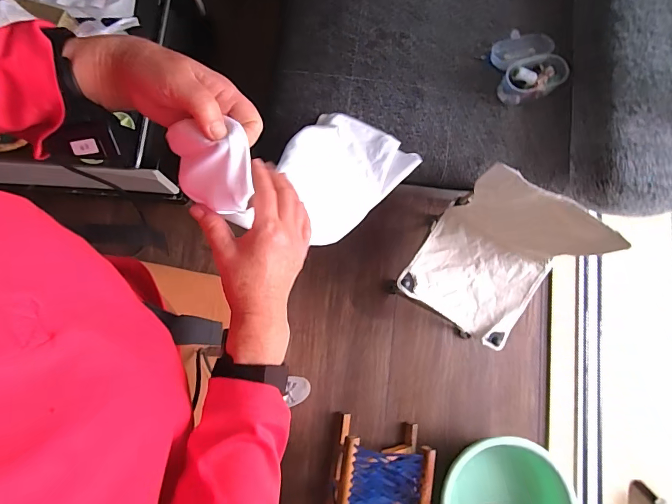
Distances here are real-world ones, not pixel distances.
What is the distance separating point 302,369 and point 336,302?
9.08 inches

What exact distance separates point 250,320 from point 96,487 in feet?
0.493

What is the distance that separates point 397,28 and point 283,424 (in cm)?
96.3

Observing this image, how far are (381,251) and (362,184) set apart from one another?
1.282 ft

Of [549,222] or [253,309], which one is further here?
[549,222]

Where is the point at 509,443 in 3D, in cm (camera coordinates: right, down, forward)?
(47.0, 51.6, 105.2)

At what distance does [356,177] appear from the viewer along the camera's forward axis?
878 mm

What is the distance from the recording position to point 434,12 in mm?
959

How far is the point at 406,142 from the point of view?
0.912m

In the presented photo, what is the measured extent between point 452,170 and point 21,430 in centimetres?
87.9

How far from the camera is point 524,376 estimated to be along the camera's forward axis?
1.198 metres

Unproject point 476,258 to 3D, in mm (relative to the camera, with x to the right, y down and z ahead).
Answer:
(389, 17, 1053)

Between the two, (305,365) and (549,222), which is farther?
(305,365)

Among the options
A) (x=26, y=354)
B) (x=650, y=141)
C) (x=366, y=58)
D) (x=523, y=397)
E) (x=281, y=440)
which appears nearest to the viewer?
(x=26, y=354)

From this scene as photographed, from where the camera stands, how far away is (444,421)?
1.151m

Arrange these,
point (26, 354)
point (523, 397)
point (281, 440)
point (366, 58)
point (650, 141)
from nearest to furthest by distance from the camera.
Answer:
point (26, 354)
point (281, 440)
point (650, 141)
point (366, 58)
point (523, 397)

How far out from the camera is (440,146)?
910mm

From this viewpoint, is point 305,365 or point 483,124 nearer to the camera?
point 483,124

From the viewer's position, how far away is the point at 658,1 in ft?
2.657

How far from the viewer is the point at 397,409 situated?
1.147 m

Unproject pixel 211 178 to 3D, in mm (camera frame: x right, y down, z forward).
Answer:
(-101, -60, 309)

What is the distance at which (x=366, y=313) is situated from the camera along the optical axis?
1.207 meters

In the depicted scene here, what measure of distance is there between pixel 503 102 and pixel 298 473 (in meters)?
1.137
